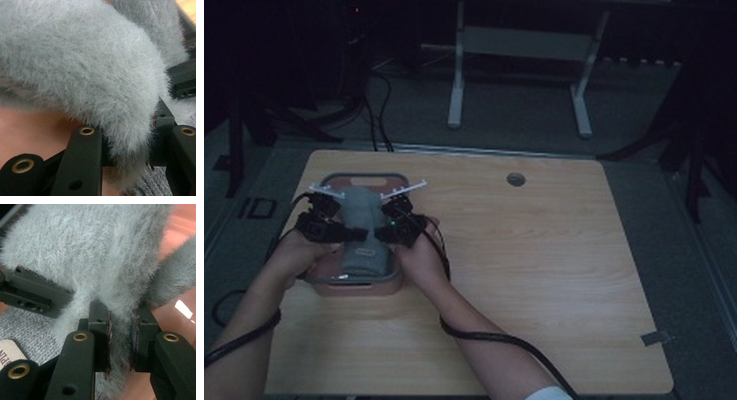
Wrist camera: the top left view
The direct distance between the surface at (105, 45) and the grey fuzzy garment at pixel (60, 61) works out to 2 centimetres.
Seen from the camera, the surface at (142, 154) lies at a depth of 8 centimetres.
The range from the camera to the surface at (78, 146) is 6 centimetres.
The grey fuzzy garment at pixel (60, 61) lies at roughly 8 centimetres from the camera.
